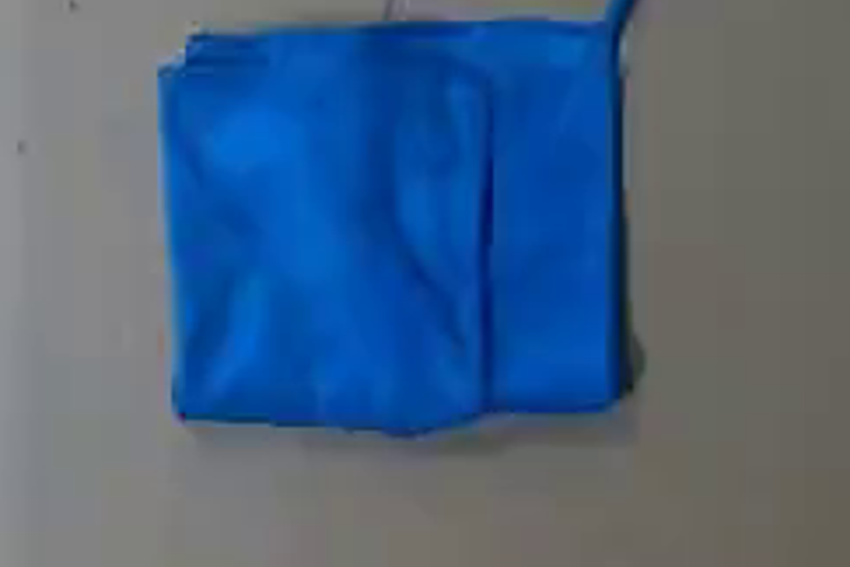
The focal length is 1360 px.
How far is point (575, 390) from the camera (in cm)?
51.4
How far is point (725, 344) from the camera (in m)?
0.518
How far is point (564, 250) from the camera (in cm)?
50.8
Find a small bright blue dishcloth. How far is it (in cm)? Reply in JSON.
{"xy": [397, 257], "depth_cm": 50.6}
